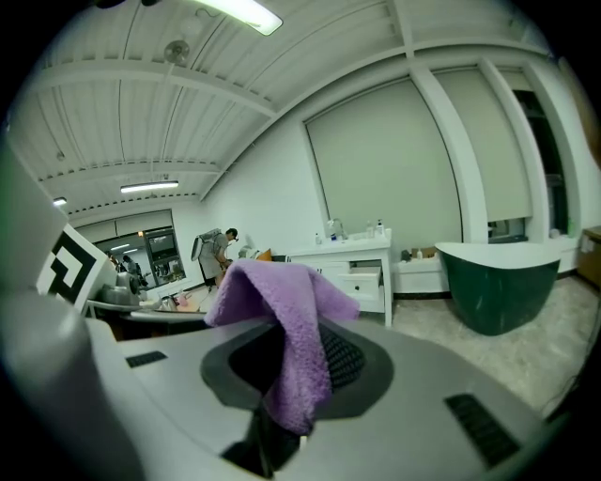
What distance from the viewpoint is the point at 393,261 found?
144.5 centimetres

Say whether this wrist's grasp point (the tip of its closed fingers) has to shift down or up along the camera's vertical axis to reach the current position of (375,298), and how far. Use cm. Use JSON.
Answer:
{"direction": "down", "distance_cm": 34.7}

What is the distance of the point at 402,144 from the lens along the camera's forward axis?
1.180 meters

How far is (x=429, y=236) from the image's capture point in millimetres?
1241

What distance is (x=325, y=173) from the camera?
1773mm

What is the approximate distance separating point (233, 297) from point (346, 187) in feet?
5.998

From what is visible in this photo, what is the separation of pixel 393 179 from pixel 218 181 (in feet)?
12.454

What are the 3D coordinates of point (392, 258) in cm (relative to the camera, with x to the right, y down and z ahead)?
(104.6, 19.0, 145.6)

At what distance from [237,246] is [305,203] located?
82.49 inches

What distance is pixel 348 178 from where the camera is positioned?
1.618 metres

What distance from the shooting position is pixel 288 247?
85.45 inches

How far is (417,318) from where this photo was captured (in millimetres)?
996

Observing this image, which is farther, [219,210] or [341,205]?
[219,210]

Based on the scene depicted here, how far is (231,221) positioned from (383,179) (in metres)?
3.058

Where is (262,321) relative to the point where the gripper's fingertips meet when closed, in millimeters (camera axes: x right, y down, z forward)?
(-20, 2, -17)

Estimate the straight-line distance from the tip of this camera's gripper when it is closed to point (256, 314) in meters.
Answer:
0.032

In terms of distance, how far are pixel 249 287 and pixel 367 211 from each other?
5.715 feet

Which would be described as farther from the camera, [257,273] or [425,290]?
[425,290]

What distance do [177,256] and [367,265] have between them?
4.806 m

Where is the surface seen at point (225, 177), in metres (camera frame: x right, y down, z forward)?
(-1.790, -1.543, 2.956)

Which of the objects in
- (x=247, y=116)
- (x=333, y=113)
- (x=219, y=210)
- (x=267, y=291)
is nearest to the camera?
(x=267, y=291)

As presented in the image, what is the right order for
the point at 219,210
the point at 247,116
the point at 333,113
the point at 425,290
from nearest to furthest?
the point at 425,290
the point at 333,113
the point at 247,116
the point at 219,210

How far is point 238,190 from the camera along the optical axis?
107.34 inches

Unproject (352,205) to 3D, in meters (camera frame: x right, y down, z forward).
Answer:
(0.632, -0.458, 1.670)

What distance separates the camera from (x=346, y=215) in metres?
1.739

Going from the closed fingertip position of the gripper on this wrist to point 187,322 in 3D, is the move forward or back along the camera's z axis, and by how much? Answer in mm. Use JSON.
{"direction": "back", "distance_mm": 26}
